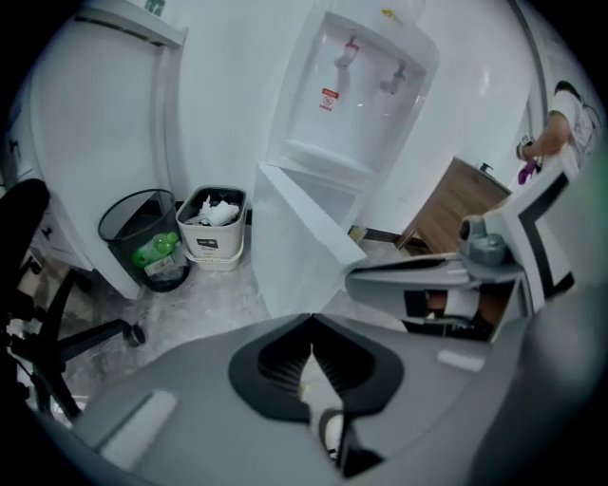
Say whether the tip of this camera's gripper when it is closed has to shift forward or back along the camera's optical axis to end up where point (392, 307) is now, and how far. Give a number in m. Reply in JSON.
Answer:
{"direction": "back", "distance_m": 0.024}

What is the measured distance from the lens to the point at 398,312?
0.272 ft

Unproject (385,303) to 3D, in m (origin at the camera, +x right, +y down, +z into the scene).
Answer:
(0.058, 0.043, 0.091)

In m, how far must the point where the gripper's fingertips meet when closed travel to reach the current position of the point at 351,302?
0.51

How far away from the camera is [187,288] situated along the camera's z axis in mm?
396

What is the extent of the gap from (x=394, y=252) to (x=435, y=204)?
1.383 ft

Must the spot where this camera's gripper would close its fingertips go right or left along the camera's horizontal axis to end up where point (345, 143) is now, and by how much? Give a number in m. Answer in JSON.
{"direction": "right", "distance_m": 0.082}

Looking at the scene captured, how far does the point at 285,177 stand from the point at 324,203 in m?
0.16

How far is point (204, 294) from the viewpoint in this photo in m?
0.41

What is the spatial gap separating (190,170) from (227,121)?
0.784 feet

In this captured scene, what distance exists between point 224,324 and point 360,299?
17.23 inches

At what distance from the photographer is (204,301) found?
39.2 cm

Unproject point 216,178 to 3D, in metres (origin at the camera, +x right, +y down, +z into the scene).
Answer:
(-0.351, -0.255, 0.484)

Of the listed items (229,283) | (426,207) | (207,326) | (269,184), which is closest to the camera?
(269,184)

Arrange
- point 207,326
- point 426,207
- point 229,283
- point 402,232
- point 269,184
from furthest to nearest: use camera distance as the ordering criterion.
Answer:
point 402,232, point 426,207, point 229,283, point 207,326, point 269,184

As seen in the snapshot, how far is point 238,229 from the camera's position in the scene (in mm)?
391

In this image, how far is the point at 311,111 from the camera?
0.742ft

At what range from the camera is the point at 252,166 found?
0.48 meters

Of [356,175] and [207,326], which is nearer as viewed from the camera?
[356,175]

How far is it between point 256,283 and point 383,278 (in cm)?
47.8

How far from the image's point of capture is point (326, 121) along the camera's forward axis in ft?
0.80

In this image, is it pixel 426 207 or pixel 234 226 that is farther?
pixel 426 207

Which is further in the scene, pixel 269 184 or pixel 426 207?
pixel 426 207

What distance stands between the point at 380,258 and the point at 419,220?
0.38 metres

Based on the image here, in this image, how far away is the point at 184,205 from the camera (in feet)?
1.20

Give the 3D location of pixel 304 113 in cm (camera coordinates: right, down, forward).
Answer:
(-0.2, -26.0, 22.7)

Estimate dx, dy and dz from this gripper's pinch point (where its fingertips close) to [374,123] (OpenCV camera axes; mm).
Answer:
(148, -323, 138)
